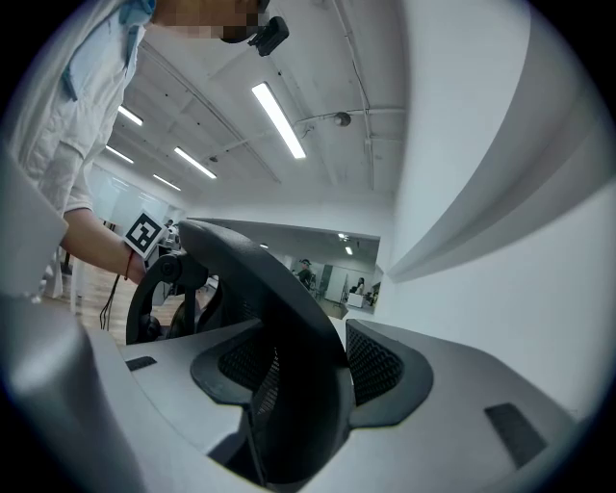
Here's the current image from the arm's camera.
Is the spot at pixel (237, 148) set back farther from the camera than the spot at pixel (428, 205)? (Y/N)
Y

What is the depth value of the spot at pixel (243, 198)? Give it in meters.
The distance between the lens and the spot at pixel (243, 198) is 4.15 metres.

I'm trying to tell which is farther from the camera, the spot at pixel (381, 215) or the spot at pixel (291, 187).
In terms of distance to the camera, between the spot at pixel (381, 215) and the spot at pixel (291, 187) the larger belongs to the spot at pixel (291, 187).

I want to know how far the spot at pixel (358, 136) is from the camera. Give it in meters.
From the lens, the spot at pixel (358, 136) is about 1.77 metres away.

